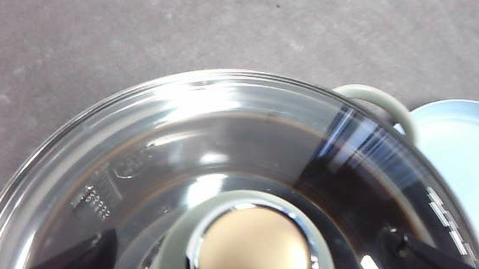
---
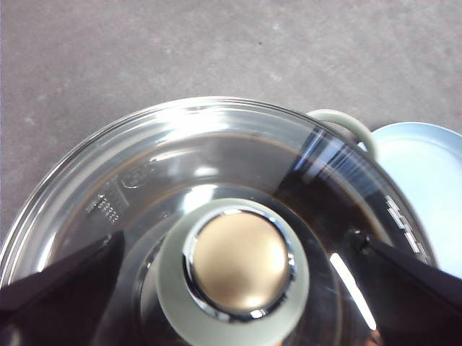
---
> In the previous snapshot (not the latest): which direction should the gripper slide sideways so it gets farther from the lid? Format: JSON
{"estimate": "left"}
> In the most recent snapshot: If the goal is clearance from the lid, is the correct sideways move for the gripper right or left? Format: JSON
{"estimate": "left"}
